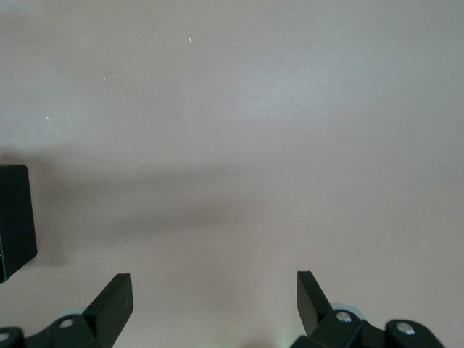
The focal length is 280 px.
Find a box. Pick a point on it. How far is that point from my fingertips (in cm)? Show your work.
Where the fingertips would meet: pixel (215, 277), depth ≈ 16.4 cm
Box: pixel (14, 217), depth ≈ 57.8 cm
Ahead = object depth − fingertip depth = 57.8 − 16.4 = 41.4 cm
Right of the fingertips ≈ -44.5 cm
Down from the fingertips ≈ 2.9 cm
Total distance = √(ahead² + right² + down²) = √(41.4² + (-44.5)² + 2.9²) = 60.8 cm
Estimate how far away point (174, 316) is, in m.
0.685
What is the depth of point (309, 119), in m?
0.588
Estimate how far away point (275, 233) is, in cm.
63.6
